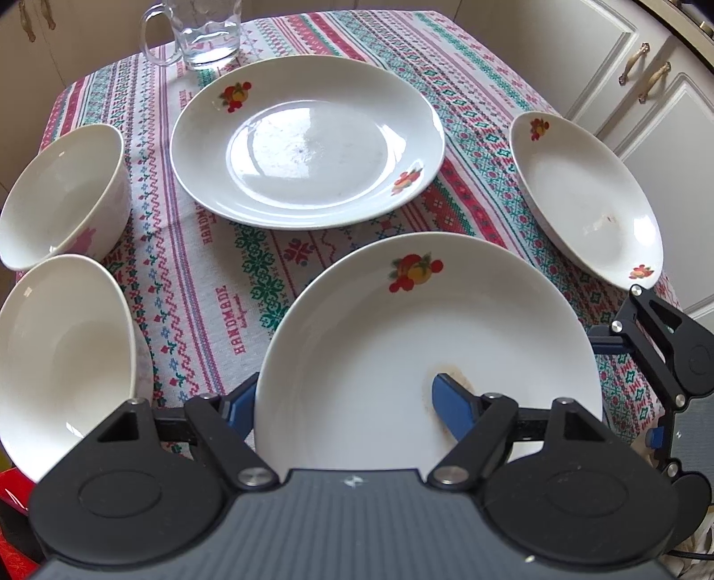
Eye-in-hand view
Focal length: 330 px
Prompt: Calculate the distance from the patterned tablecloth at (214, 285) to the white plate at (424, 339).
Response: Roughly 11.8 cm.

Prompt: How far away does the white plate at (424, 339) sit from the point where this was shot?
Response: It's 16.3 cm away.

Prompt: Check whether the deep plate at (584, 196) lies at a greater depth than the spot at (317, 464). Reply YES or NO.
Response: YES

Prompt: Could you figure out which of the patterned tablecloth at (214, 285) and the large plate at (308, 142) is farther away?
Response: The more distant is the large plate.

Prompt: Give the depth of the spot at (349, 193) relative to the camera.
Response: It's 20.9 cm away.

